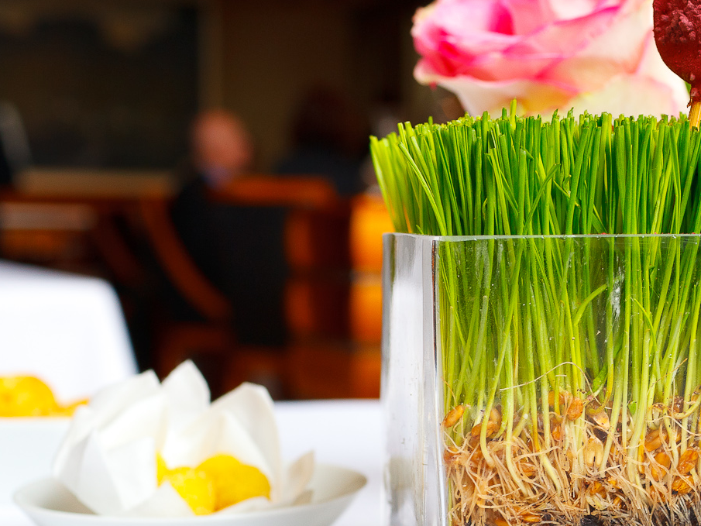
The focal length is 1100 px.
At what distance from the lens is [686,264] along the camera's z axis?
1.14 ft

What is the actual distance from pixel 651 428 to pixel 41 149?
7357mm

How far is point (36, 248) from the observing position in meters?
6.25

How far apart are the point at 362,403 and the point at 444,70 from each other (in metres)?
0.45

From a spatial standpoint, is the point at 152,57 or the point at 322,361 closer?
the point at 322,361

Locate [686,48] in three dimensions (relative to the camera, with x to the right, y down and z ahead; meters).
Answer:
(0.12, -0.07, 0.38)

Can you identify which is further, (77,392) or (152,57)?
(152,57)

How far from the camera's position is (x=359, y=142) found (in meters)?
5.56

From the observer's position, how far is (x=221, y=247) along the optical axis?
151 inches

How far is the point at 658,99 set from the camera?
429 millimetres

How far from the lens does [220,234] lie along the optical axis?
151 inches

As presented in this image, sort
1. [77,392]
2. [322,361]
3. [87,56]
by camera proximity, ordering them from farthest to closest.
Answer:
[87,56], [322,361], [77,392]

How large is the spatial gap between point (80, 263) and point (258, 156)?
6.30 ft

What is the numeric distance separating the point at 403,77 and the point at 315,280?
4.63 meters

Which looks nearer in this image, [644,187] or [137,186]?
[644,187]

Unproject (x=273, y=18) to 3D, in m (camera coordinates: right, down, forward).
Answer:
(-0.51, -1.61, 7.41)

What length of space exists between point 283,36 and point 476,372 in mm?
7282

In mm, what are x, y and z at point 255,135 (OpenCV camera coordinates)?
(-628, -844, 7451)

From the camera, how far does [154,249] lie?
4.16 metres

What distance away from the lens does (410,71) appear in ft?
25.7

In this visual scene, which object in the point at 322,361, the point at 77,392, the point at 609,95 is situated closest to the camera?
the point at 609,95

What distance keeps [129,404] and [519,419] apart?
20 centimetres

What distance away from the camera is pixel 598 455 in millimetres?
343
